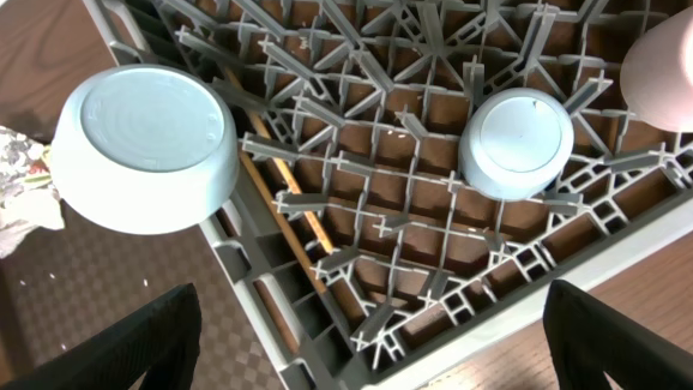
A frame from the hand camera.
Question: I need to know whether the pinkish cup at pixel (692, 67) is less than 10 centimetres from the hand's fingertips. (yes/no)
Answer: no

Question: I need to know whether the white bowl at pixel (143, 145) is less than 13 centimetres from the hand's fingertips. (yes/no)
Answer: no

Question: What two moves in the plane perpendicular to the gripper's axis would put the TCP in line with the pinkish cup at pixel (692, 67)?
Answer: right by 15.1 centimetres / up by 4.0 centimetres

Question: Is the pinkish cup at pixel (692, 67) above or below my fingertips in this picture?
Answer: above

